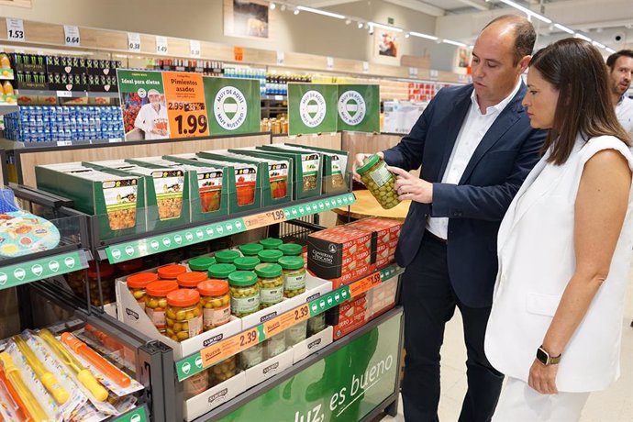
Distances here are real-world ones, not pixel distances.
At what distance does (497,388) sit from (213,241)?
56.7 inches

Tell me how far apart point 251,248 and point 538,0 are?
13.1 m

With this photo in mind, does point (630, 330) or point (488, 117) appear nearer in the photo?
point (488, 117)

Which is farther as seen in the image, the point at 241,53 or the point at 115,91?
the point at 241,53

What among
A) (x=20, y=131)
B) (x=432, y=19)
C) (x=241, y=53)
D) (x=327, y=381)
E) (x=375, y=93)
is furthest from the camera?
(x=432, y=19)

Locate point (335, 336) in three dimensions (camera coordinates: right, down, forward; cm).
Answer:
(8, 56, 221)

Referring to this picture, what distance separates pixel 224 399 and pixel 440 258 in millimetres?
1040

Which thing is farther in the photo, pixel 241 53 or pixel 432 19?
pixel 432 19

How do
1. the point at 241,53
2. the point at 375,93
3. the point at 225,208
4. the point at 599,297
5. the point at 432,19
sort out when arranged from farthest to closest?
the point at 432,19 > the point at 241,53 > the point at 375,93 > the point at 225,208 > the point at 599,297

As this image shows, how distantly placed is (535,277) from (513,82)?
0.83 meters

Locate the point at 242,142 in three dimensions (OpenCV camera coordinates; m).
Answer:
(-0.39, -0.36, 2.58)

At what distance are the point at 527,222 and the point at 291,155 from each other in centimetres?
100

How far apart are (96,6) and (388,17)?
812cm

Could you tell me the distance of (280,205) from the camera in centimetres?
200

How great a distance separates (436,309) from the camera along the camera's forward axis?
7.21 ft

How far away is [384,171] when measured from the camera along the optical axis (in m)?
1.82

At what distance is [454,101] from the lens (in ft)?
6.93

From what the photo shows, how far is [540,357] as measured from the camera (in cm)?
141

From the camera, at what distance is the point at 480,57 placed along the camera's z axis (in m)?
1.82

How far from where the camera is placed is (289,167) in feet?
6.59

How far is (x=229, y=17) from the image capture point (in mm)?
9695

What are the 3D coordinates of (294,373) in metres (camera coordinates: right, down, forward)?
(-0.09, 0.65, 1.96)

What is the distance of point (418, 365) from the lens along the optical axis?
2.33 metres
